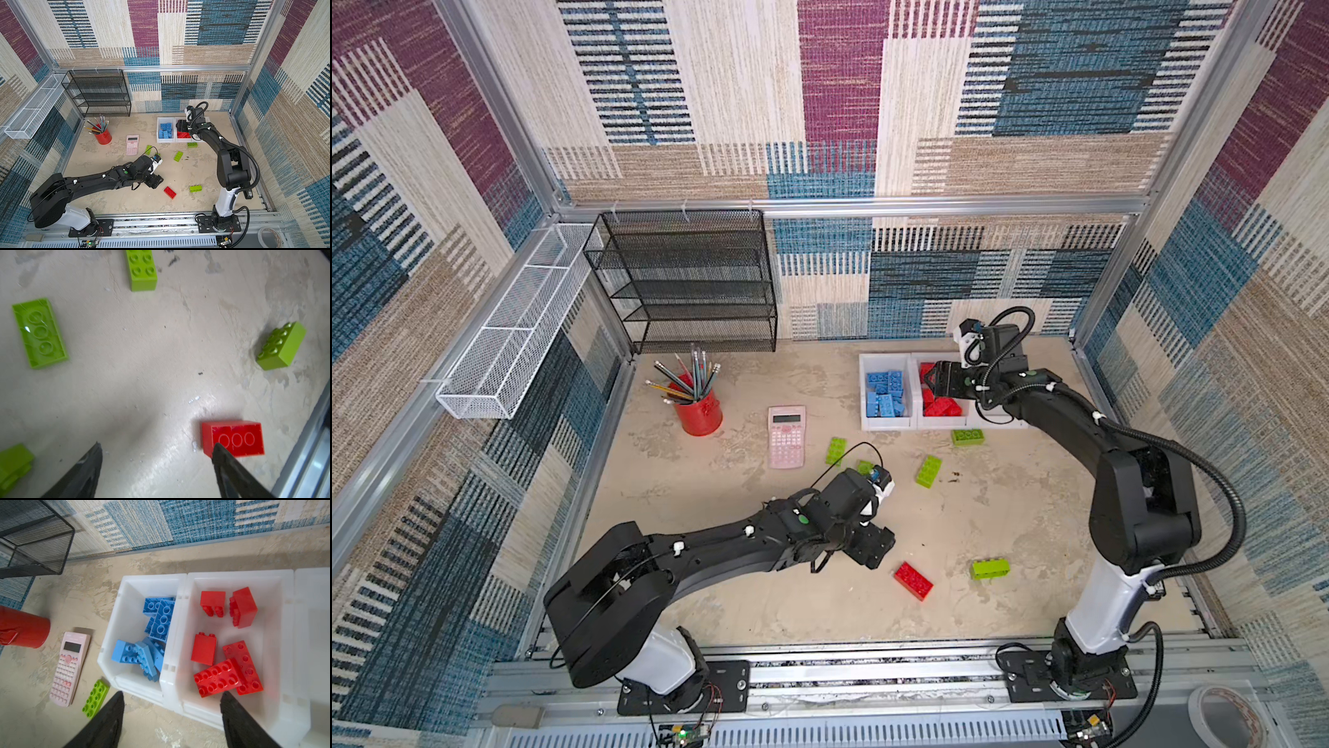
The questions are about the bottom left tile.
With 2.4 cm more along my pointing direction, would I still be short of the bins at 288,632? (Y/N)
Y

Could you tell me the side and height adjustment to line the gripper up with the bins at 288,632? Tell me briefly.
Jog 11.4 cm to the right and 1.8 cm up.

